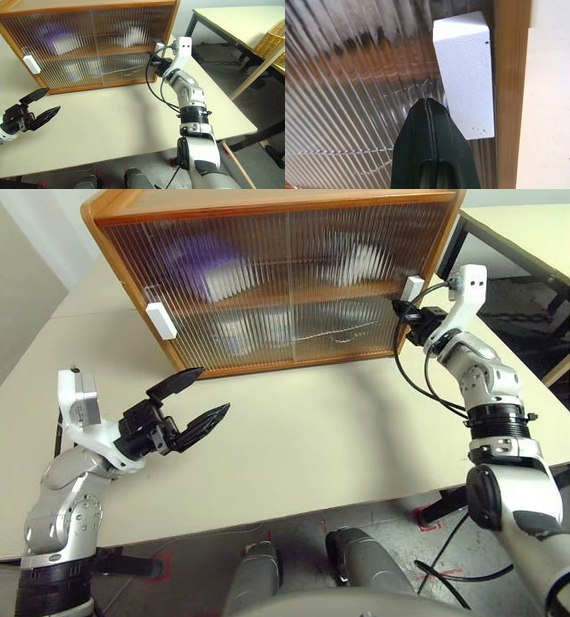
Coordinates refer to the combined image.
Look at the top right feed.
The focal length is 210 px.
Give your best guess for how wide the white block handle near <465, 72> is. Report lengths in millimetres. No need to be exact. 19 mm
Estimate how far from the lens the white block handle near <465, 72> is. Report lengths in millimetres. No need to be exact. 80 mm
